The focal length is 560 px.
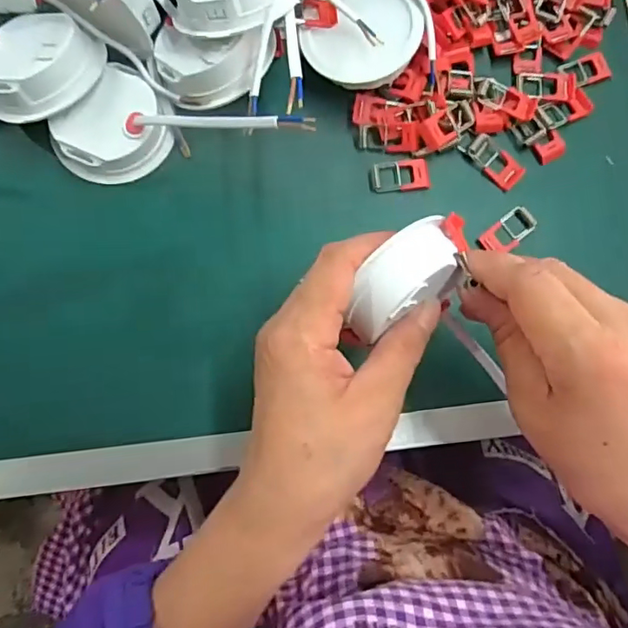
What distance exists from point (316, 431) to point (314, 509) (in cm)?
3.2

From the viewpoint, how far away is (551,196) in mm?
339

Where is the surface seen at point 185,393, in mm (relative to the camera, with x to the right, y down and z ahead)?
(-70, 43, 320)

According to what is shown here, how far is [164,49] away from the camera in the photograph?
1.022 feet

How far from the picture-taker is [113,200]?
1.096ft

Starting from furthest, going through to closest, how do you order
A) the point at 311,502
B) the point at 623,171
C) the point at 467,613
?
the point at 623,171
the point at 467,613
the point at 311,502

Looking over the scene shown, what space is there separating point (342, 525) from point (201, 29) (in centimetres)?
30.7

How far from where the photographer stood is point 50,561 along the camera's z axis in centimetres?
45.7

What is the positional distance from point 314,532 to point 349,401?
5.3 cm

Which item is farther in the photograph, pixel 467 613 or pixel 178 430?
pixel 178 430

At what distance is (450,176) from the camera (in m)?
0.338

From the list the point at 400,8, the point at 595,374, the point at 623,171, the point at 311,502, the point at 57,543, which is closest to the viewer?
the point at 595,374

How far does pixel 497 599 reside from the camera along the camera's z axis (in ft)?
0.889

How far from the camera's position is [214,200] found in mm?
334

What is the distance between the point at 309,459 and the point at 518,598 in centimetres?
13.4

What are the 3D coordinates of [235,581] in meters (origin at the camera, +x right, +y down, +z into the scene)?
(-0.031, 0.106, 0.239)

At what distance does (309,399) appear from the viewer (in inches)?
8.85

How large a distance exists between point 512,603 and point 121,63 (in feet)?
1.155

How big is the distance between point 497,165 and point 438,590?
0.237 m

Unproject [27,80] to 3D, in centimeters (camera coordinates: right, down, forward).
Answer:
(-14.9, -12.2, 29.0)

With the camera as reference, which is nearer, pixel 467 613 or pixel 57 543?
pixel 467 613

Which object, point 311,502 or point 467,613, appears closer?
point 311,502

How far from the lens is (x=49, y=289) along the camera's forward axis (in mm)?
328
